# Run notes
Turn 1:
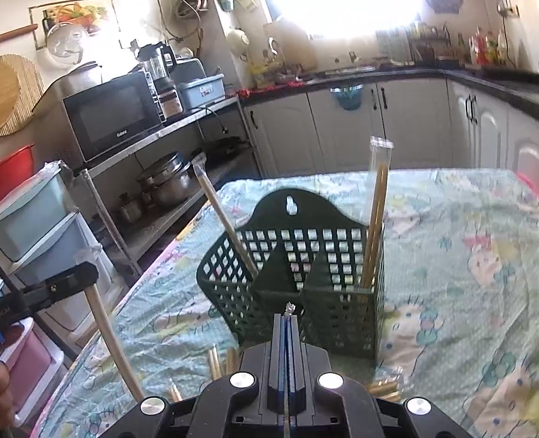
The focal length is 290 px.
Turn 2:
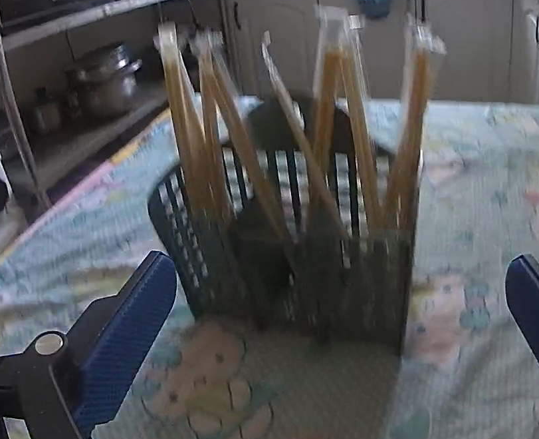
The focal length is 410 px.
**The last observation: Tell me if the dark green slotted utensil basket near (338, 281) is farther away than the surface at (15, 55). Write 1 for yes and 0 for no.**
0

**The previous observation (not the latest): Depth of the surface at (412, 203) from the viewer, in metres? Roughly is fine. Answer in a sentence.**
The surface at (412, 203) has a depth from the camera of 0.46 m.

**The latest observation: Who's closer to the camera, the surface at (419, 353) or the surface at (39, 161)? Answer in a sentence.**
Of the surface at (419, 353) and the surface at (39, 161), nearest the camera position is the surface at (419, 353).

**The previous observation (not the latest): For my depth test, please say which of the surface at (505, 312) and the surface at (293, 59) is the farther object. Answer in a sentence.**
When the surface at (505, 312) and the surface at (293, 59) are compared by camera distance, the farther is the surface at (293, 59).

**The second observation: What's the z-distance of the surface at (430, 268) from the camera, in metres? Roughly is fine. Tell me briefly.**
The surface at (430, 268) sits 0.33 m from the camera.

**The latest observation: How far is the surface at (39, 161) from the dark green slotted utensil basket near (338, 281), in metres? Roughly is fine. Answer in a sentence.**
The surface at (39, 161) and the dark green slotted utensil basket near (338, 281) sit about 1.04 m from each other.

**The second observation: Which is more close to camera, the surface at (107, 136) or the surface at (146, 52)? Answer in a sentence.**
Of the surface at (107, 136) and the surface at (146, 52), the lower depth value goes to the surface at (107, 136).

